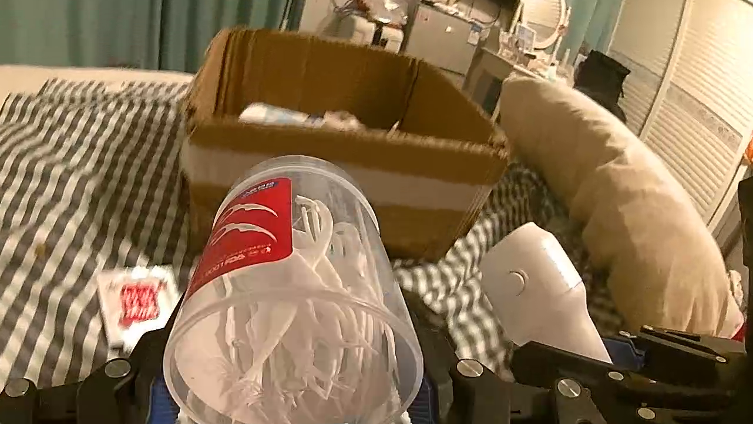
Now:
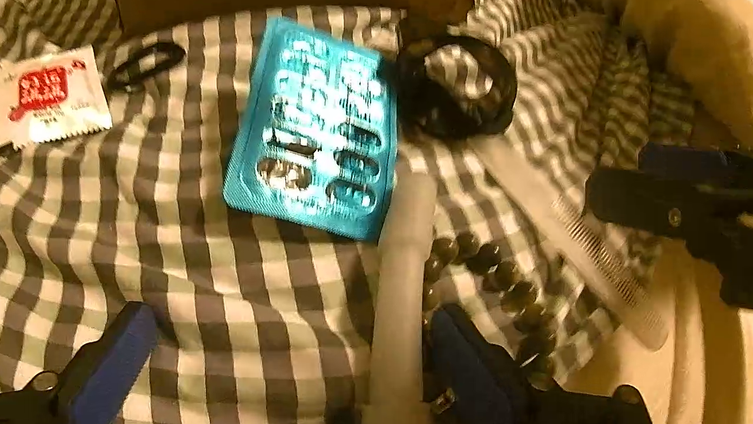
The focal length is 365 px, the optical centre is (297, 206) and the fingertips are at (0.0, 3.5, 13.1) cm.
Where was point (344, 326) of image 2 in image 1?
out of view
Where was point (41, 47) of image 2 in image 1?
[134, 260]
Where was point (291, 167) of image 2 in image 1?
[303, 395]
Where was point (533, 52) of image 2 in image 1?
[480, 294]
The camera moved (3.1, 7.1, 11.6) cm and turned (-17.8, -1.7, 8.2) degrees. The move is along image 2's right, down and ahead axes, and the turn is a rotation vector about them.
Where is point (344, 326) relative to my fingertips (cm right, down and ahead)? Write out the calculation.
Match in image 1: out of view, so can't triangulate
Depth by eye ≈ 12.6 cm
Right of the camera ≈ 1.7 cm
Down from the camera ≈ 4.3 cm
From the fingertips = (right, down, depth) − fingertips = (1.7, 4.3, 12.6) − (0.0, 3.5, 13.1) = (1.7, 0.8, -0.5) cm
Would closing now pinch that exact spot? yes
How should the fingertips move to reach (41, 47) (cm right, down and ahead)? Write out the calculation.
Match in image 1: (134, 260)
Lens distortion: too large to triangulate
Depth by eye ≈ 17.0 cm
Right of the camera ≈ -15.9 cm
Down from the camera ≈ -9.9 cm
From the fingertips = (right, down, depth) − fingertips = (-15.9, -9.9, 17.0) − (0.0, 3.5, 13.1) = (-15.9, -13.4, 3.9) cm
Would closing now pinch that exact spot? no
